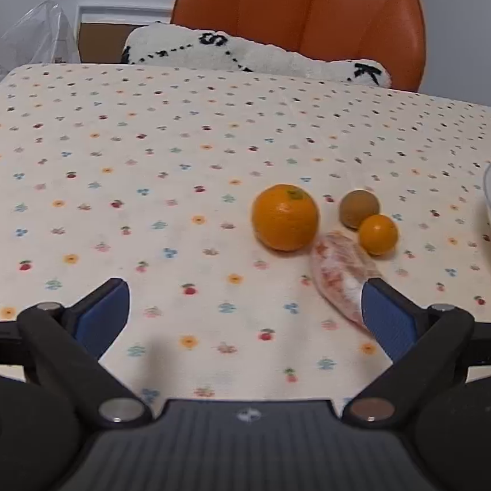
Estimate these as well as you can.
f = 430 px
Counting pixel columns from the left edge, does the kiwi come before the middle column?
no
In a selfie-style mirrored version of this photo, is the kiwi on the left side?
yes
